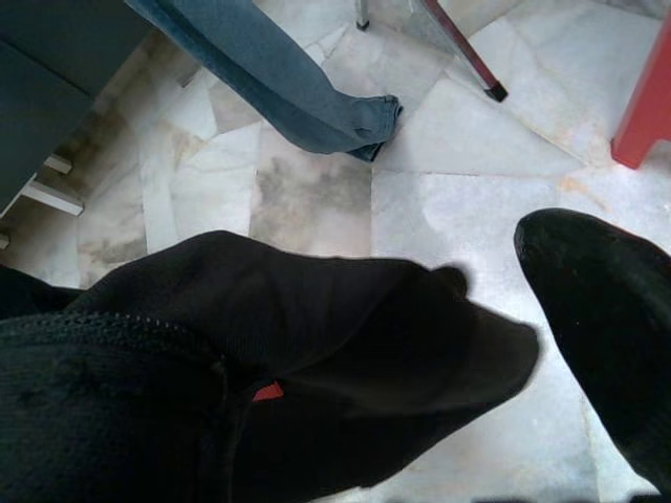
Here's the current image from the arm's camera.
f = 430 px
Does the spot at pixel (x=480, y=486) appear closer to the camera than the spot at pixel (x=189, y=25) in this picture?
no

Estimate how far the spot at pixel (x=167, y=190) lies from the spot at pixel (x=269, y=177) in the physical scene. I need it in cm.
31.8

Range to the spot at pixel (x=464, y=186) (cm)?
68.5

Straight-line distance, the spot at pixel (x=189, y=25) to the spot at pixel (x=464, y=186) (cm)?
46.2

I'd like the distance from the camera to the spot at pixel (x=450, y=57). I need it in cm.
75.9

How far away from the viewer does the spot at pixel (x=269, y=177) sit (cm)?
90.3

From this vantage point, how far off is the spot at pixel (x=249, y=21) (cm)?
45.1

